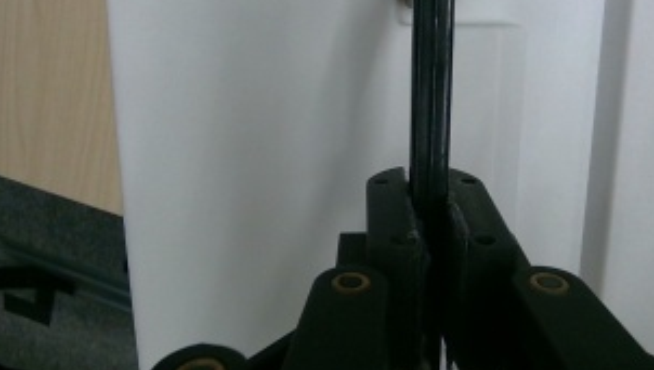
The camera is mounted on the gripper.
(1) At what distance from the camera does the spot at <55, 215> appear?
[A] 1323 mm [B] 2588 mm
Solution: A
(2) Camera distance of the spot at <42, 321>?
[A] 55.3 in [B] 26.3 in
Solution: A
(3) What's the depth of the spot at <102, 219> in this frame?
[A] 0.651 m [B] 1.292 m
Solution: B
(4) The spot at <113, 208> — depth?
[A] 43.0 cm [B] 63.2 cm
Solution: A
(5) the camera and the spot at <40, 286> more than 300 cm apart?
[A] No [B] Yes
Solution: A
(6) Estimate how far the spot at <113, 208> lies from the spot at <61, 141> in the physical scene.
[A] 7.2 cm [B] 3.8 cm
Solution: A
